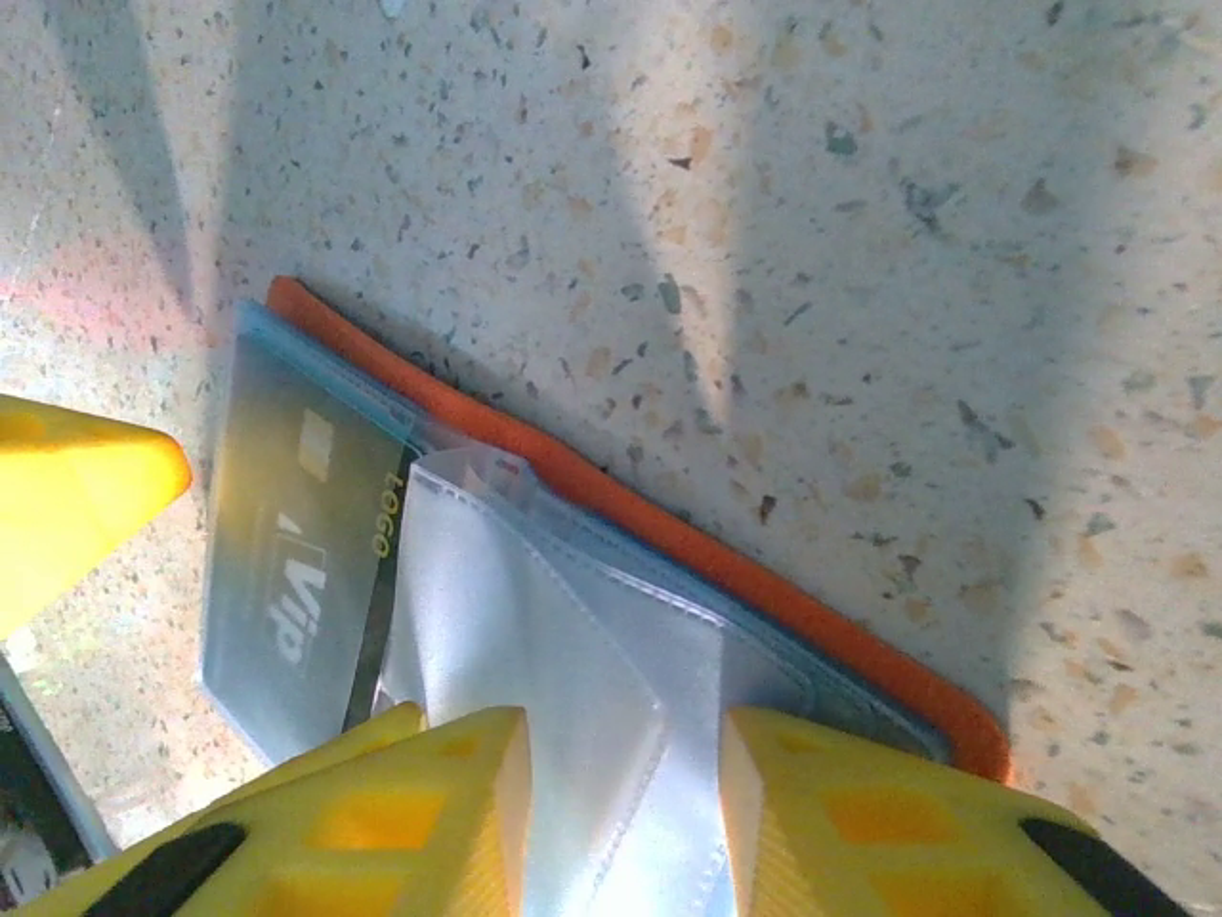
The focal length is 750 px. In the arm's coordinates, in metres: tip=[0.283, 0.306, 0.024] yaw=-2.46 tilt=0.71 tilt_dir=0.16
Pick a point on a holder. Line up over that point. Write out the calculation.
Holder: pixel (629, 507)
Spot straight below the gripper: (646, 729)
Offset right in the image ≈ -0.007 m
Offset up in the image ≈ 0.028 m
Image right, in the arm's axes = (cos(yaw), sin(yaw)) = (cos(-2.46), sin(-2.46)) = (-0.777, -0.630)
Image up, in the arm's axes = (-sin(yaw), cos(yaw)) = (0.630, -0.777)
Move = offset right · image right + offset up · image up = -0.007 · (-0.777, -0.630) + 0.028 · (0.630, -0.777) = (0.023, -0.017) m
Target = tip + move = (0.283, 0.306) + (0.023, -0.017) = (0.306, 0.289) m
Distance to move = √(0.023² + (-0.017)²) = 0.029 m
Already lined up (within 0.02 m)? 0.029 ≥ 0.02, so no
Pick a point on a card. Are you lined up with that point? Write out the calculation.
Card: pixel (287, 553)
Spot straight below the gripper: (646, 729)
Offset right in the image ≈ -0.082 m
Offset up in the image ≈ 0.012 m
Image right, in the arm's axes = (cos(yaw), sin(yaw)) = (cos(-2.46), sin(-2.46)) = (-0.777, -0.630)
Image up, in the arm's axes = (-sin(yaw), cos(yaw)) = (0.630, -0.777)
Move = offset right · image right + offset up · image up = -0.082 · (-0.777, -0.630) + 0.012 · (0.630, -0.777) = (0.071, 0.042) m
Target = tip + move = (0.283, 0.306) + (0.071, 0.042) = (0.354, 0.348) m
Distance to move = √(0.071² + 0.042²) = 0.082 m
Lined up (within 0.02 m)? 0.082 ≥ 0.02, so no
